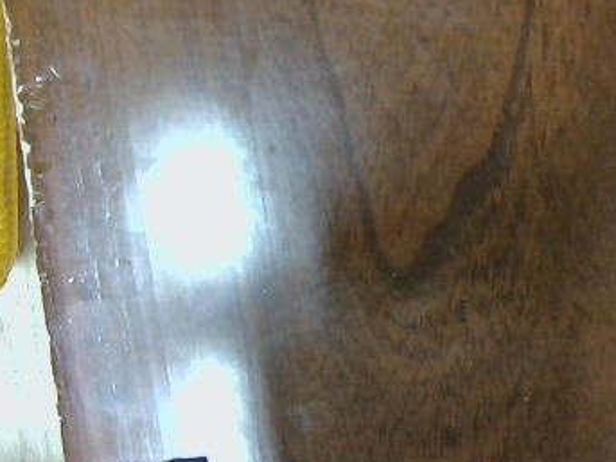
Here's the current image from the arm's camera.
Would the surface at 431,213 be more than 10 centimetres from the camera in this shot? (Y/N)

Y.

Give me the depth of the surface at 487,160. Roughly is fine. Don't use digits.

Twenty-one centimetres.

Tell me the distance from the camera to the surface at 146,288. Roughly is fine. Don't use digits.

Twenty-three centimetres.

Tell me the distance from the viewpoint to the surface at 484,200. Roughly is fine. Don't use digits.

Twenty-two centimetres.

